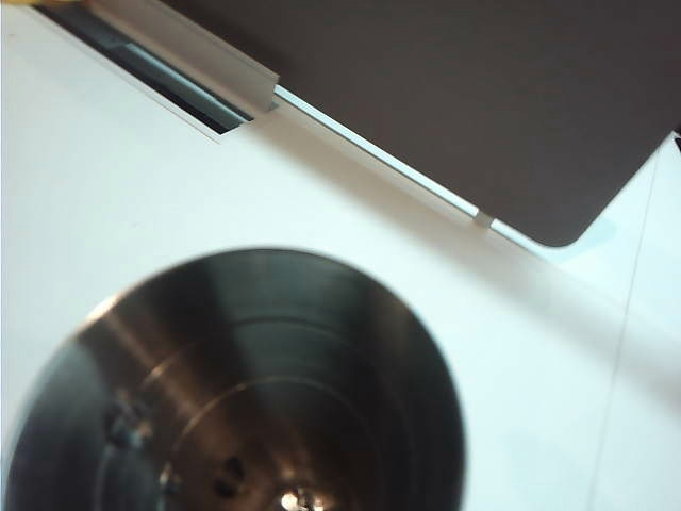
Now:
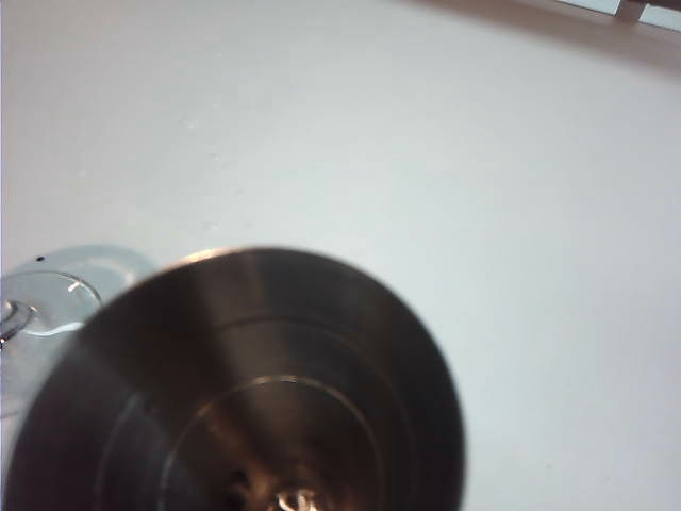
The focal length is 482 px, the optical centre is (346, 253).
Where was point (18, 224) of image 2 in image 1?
out of view
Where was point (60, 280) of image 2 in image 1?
out of view
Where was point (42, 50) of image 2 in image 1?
out of view
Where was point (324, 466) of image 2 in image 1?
moved
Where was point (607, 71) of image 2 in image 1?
[452, 286]
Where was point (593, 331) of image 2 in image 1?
out of view
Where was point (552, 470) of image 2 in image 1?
out of view
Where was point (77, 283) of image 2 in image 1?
out of view
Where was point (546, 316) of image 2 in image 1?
out of view
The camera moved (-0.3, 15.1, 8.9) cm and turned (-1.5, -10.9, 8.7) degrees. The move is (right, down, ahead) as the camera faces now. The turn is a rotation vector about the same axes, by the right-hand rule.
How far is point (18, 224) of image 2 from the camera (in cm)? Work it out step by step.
Match in image 1: out of view, so can't triangulate
Estimated depth ≈ 25.8 cm
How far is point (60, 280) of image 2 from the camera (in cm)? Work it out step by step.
Match in image 1: out of view, so can't triangulate
Estimated depth ≈ 23.0 cm
